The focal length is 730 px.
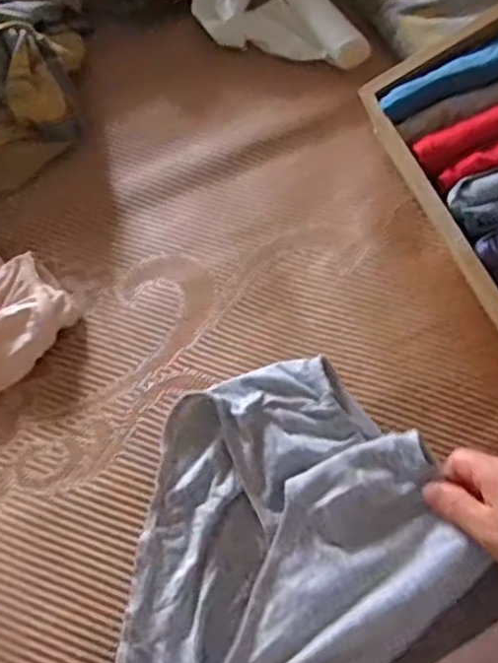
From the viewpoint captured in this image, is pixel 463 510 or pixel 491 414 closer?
pixel 463 510

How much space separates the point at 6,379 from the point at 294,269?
0.271 metres

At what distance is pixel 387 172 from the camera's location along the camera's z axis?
0.716m

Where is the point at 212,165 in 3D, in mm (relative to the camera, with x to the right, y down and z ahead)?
(-39, -180, 770)

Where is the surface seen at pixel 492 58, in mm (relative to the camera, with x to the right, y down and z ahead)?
(219, -245, 622)

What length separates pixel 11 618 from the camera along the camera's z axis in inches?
22.04

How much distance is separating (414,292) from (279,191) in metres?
0.181

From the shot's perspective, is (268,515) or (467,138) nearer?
(268,515)

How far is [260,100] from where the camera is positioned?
81.0 cm

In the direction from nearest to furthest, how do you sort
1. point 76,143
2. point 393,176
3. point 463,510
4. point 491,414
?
point 463,510, point 491,414, point 393,176, point 76,143

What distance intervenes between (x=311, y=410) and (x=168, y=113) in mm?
415

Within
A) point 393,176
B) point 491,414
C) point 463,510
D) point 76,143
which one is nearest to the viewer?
point 463,510

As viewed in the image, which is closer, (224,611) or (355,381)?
(224,611)

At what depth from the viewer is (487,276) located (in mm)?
579

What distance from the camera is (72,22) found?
0.857 meters

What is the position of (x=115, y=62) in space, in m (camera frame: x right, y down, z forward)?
(-0.159, -0.323, 0.850)

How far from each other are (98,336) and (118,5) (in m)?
0.476

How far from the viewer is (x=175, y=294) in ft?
2.209

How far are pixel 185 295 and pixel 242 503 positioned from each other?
20.5 cm

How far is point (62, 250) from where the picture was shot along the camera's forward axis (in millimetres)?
720

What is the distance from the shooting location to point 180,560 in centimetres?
54.6

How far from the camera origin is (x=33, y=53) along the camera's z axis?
742 mm

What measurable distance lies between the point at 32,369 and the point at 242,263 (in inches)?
8.28
